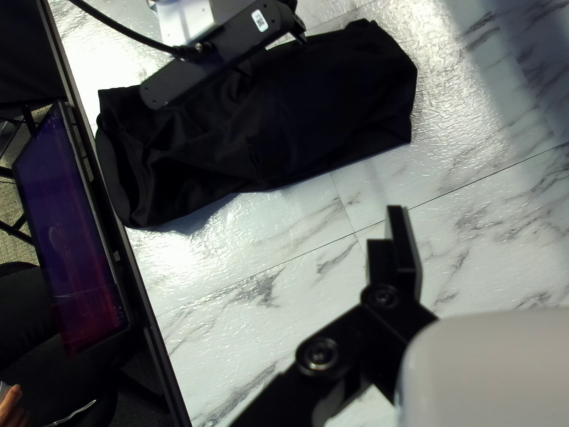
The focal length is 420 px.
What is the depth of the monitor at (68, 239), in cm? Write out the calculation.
Real size ≈ 33.8 cm
Edge pixels: (37, 132), (99, 342)
Size in pixels = √((99 − 37)² + (342 − 132)²) = 219 px
Distance = focal length × real size ÷ size in pixels = 420 × 33.8 ÷ 219 = 64.8 cm
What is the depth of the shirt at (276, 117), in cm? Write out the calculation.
Real size ≈ 44.7 cm
Edge pixels: (109, 163), (416, 79)
Size in pixels = √((416 − 109)² + (163 − 79)²) = 318 px
Distance = focal length × real size ÷ size in pixels = 420 × 44.7 ÷ 318 = 59.0 cm
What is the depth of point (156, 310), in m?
0.588
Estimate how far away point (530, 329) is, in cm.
7.6
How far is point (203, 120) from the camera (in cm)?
59.1
